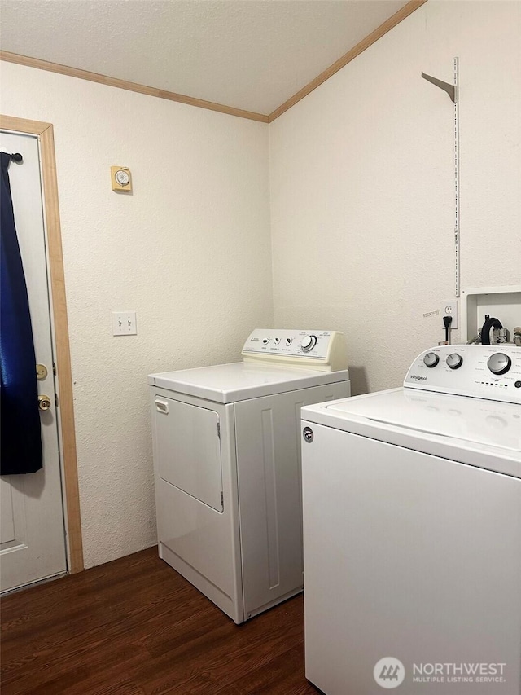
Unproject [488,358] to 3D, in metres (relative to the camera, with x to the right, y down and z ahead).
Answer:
(0.69, 0.03, 1.37)

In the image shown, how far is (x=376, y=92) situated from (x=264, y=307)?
1239 mm

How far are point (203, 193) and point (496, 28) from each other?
146cm

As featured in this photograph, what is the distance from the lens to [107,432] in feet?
7.24

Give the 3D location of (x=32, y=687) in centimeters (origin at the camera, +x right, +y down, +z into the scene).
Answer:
(-74, 110, 147)

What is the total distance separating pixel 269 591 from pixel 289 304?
1.47m

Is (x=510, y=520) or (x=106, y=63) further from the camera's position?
(x=106, y=63)

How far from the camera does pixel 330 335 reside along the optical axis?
1995 millimetres

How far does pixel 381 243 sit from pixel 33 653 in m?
2.10

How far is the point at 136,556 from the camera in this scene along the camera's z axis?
2.27m

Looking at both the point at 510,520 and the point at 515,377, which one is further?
the point at 515,377

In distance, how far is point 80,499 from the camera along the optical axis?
84.4 inches

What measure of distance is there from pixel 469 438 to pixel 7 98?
7.15 ft

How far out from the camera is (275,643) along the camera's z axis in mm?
1618

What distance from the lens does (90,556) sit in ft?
7.14

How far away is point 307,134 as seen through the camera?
2379 millimetres

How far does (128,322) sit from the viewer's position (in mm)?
2240

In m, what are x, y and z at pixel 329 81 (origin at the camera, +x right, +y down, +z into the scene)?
(0.33, -1.29, 2.21)

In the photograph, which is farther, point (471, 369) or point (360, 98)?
point (360, 98)

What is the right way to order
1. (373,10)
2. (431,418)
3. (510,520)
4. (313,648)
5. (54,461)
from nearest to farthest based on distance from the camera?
1. (510,520)
2. (431,418)
3. (313,648)
4. (373,10)
5. (54,461)

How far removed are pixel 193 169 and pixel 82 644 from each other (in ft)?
7.21

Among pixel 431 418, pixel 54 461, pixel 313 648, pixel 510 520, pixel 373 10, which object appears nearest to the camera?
pixel 510 520

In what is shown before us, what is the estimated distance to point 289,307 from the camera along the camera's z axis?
8.57 feet
